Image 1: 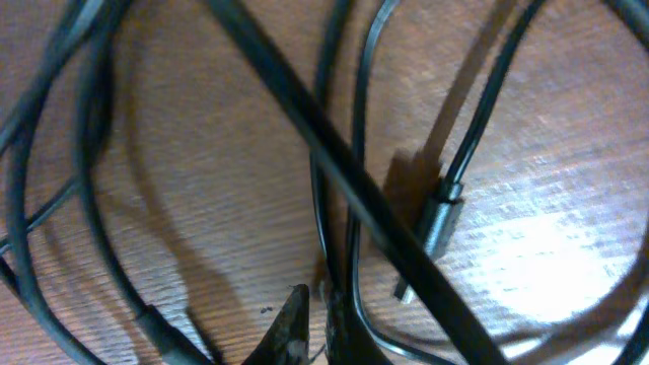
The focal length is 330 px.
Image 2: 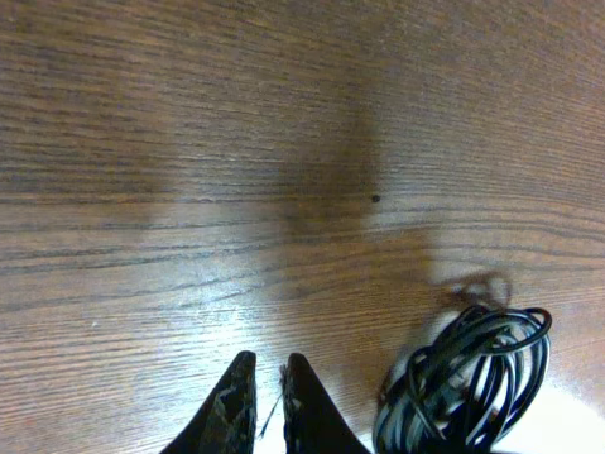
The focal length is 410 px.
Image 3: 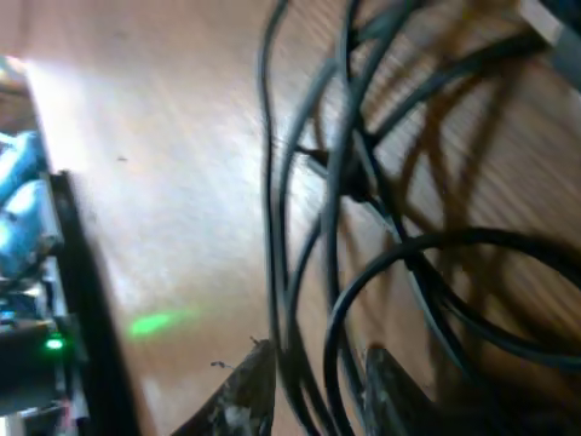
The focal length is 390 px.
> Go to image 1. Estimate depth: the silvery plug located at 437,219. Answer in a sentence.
The camera is separated from the silvery plug located at 437,219 by 0.086 m.
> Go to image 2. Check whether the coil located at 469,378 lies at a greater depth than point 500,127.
Yes.
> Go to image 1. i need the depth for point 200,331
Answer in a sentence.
Relative to the camera, point 200,331 sits at a depth of 0.112 m.
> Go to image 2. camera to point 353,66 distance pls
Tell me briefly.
The scene depth at point 353,66 is 0.115 m.
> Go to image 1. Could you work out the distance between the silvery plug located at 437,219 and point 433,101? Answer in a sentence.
The distance separating the silvery plug located at 437,219 and point 433,101 is roughly 0.030 m.
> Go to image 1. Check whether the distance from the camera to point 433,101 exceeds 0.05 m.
Yes.
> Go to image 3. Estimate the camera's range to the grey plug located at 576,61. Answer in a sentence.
Measured from the camera, the grey plug located at 576,61 is 0.054 m away.
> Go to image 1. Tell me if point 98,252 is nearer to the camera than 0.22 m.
Yes.
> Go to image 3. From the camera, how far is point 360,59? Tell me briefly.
Looking through the camera, point 360,59 is about 0.109 m away.
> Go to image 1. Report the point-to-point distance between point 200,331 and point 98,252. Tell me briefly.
Point 200,331 and point 98,252 are 0.043 m apart.
